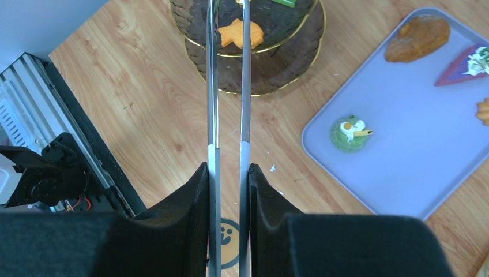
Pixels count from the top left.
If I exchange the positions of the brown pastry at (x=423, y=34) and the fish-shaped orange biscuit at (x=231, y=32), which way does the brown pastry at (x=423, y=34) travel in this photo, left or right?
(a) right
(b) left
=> (b)
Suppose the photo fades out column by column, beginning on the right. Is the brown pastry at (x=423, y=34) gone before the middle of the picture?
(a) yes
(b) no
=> (a)
